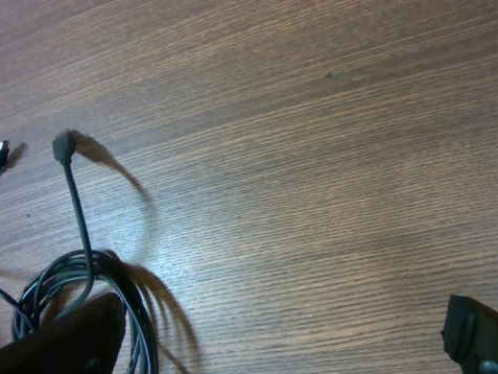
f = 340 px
* **fingertip distance (the small plug at (65, 140)):** 24.5 centimeters
